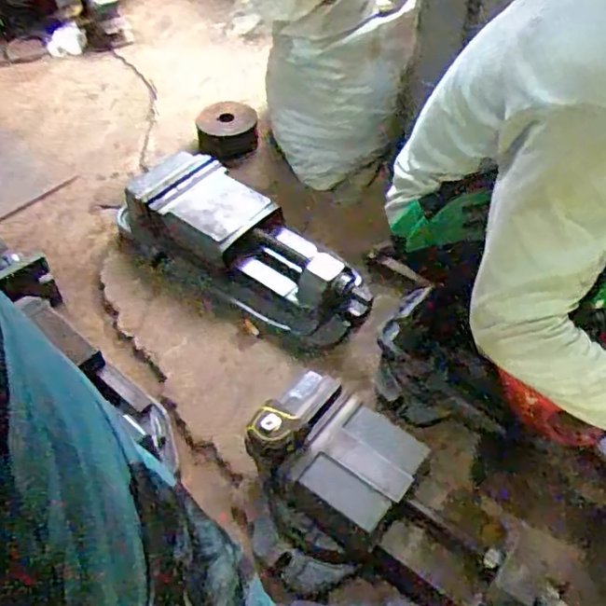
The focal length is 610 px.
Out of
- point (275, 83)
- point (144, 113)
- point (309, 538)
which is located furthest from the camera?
point (144, 113)

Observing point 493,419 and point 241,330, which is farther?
point 241,330

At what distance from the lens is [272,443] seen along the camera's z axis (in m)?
0.85

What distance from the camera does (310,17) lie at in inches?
50.37

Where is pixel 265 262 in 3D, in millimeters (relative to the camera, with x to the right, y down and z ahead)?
(-77, -83, 1233)

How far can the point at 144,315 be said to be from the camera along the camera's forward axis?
1.30 metres

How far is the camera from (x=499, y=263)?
0.68 meters

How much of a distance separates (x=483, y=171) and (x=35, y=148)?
1301mm

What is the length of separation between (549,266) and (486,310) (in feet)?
0.29

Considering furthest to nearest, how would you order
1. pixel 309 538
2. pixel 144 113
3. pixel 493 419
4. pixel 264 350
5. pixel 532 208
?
pixel 144 113 > pixel 264 350 > pixel 493 419 > pixel 309 538 > pixel 532 208

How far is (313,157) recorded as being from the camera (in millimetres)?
1532

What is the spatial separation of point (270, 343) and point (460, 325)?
37.9 centimetres

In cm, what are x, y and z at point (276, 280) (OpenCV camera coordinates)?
(-5.3, -4.6, 121.6)

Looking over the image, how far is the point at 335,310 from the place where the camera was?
3.897 ft

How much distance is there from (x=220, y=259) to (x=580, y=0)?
819 mm

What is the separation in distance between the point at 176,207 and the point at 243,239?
0.16 metres

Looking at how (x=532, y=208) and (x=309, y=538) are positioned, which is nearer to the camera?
(x=532, y=208)

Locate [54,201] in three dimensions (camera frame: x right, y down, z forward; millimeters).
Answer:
(-637, -259, 1553)

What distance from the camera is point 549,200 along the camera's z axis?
61.7cm

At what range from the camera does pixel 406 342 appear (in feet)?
3.59

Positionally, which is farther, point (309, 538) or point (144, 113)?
point (144, 113)

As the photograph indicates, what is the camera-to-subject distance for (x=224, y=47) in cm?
213.8

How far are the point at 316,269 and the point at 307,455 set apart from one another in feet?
1.39
